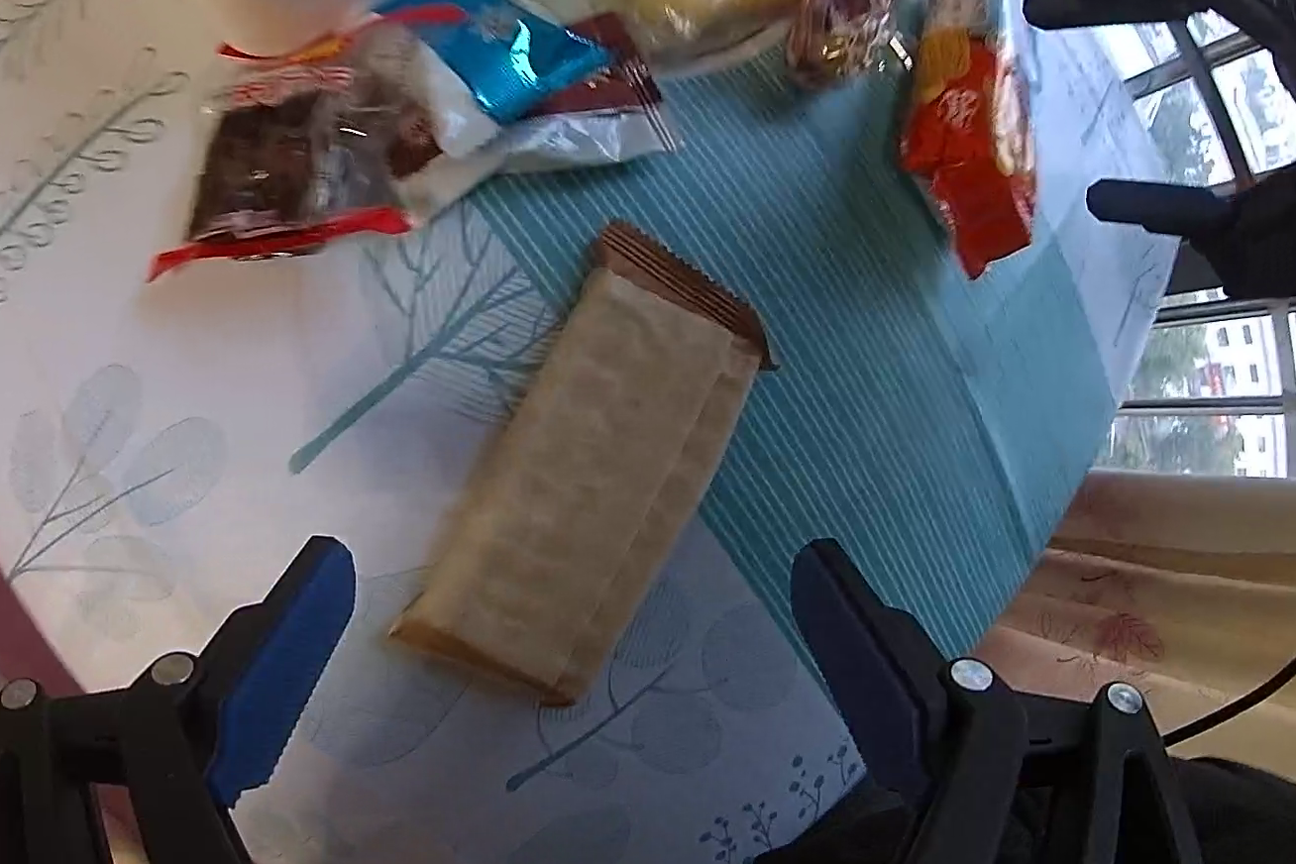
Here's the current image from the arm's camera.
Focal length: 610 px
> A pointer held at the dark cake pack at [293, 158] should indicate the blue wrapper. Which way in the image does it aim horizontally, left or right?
Right.
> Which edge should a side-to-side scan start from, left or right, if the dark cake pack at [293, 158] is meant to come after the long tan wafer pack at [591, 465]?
Right.
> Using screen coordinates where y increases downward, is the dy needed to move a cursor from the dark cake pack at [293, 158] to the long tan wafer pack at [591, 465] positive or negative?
Positive.
